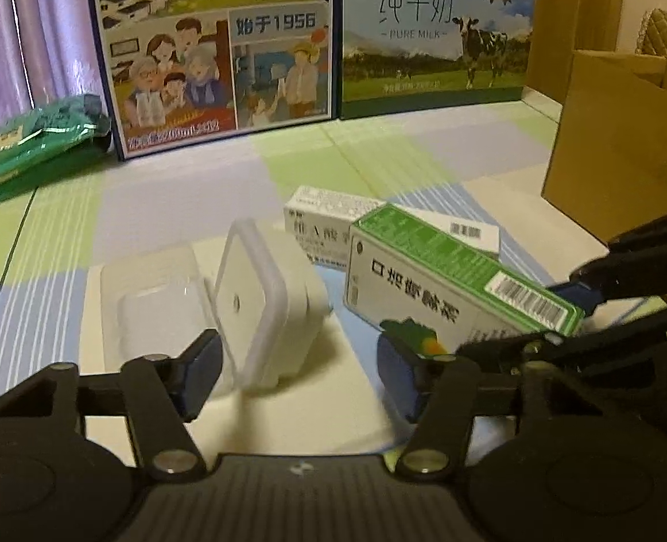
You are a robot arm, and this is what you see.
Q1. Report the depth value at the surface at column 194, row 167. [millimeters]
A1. 349 mm

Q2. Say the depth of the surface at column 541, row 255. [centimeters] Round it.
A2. 28 cm

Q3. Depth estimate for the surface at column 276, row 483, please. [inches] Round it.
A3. 2 in

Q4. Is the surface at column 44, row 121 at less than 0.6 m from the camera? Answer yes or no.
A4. yes

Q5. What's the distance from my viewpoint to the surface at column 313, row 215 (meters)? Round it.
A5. 0.24 m

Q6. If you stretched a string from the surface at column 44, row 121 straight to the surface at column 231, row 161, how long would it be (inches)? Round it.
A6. 7 in

